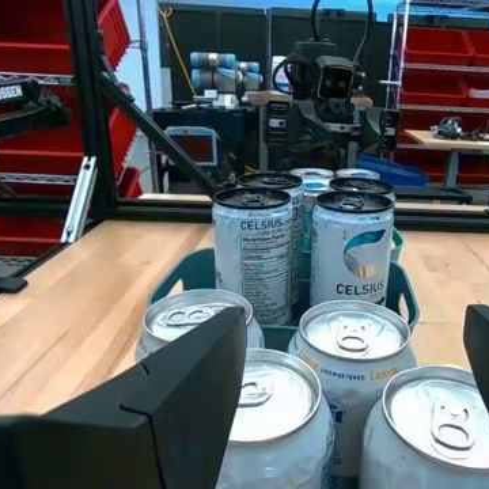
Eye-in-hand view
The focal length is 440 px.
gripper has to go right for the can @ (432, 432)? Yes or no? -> Yes
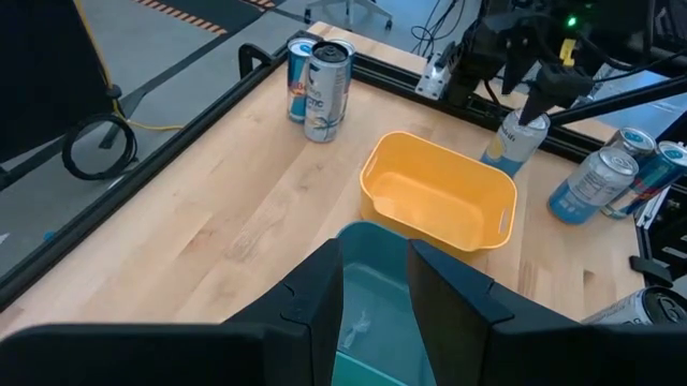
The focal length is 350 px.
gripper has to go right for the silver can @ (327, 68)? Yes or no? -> No
